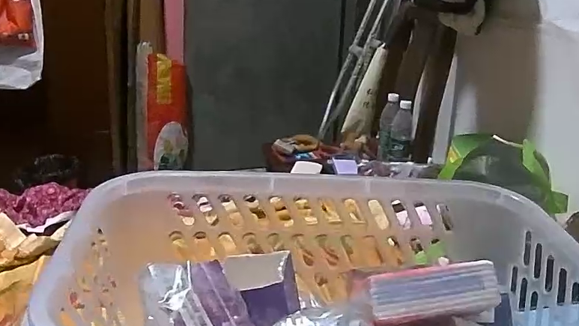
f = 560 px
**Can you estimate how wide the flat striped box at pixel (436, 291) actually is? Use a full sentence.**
The real-world width of the flat striped box at pixel (436, 291) is close to 28 mm.

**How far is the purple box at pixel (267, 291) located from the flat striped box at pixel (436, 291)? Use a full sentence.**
Going straight from the purple box at pixel (267, 291) to the flat striped box at pixel (436, 291) covers 90 mm.

